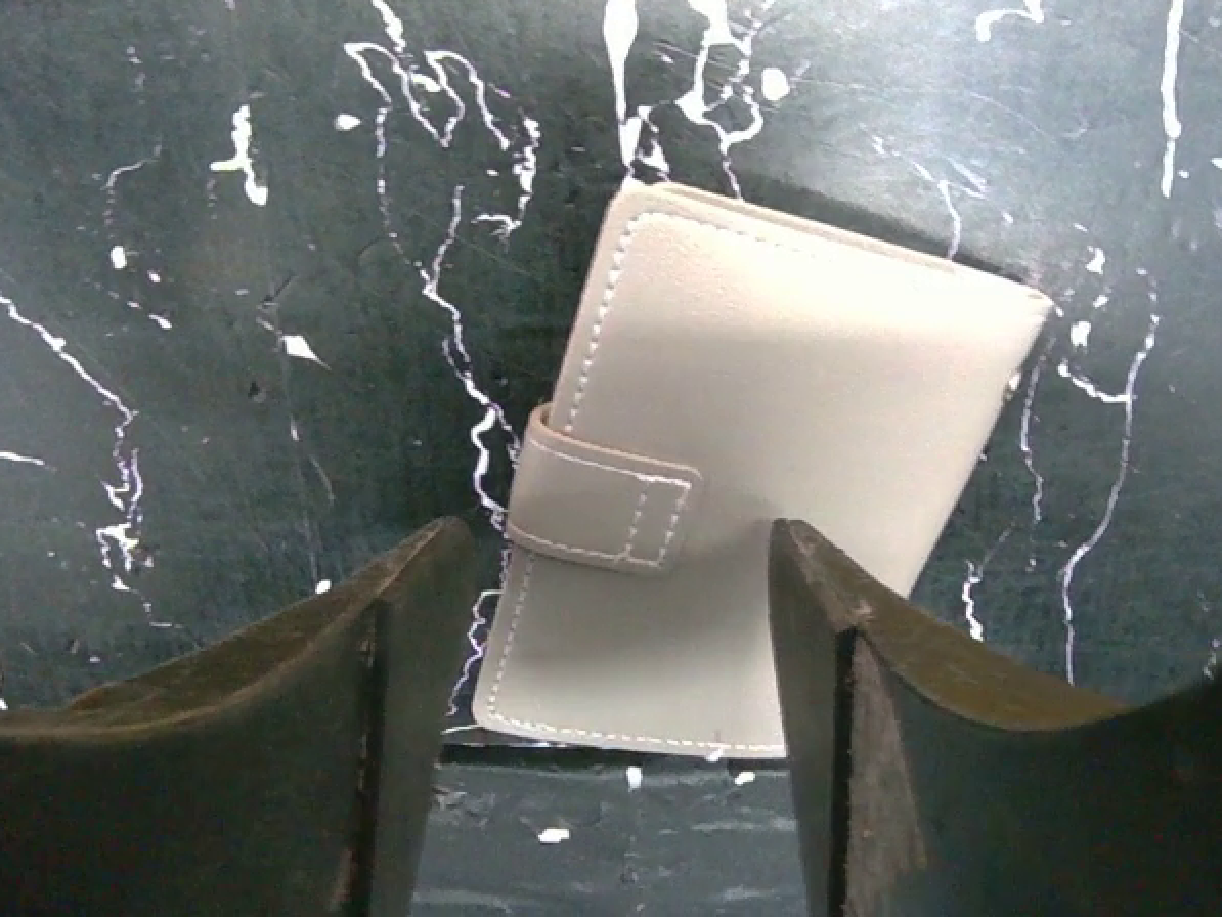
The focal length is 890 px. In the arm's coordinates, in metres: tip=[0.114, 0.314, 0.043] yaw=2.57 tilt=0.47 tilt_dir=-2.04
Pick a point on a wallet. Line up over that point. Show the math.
Wallet: at (795, 355)
Where the gripper would land: (618, 511)
Offset right in the image ≈ 0.029 m
Offset up in the image ≈ 0.028 m
Image right, in the arm's axes = (cos(yaw), sin(yaw)) = (cos(2.57), sin(2.57)) = (-0.841, 0.541)
Image up, in the arm's axes = (-sin(yaw), cos(yaw)) = (-0.541, -0.841)
Move = offset right × image right + offset up × image up = 0.029 × (-0.841, 0.541) + 0.028 × (-0.541, -0.841) = (-0.040, -0.008) m
Target = tip + move = (0.114, 0.314) + (-0.040, -0.008) = (0.074, 0.306) m
Distance to move = √((-0.040)² + (-0.008)²) = 0.041 m
Lined up before moving (within 0.02 m)? 0.041 ≥ 0.02, so no
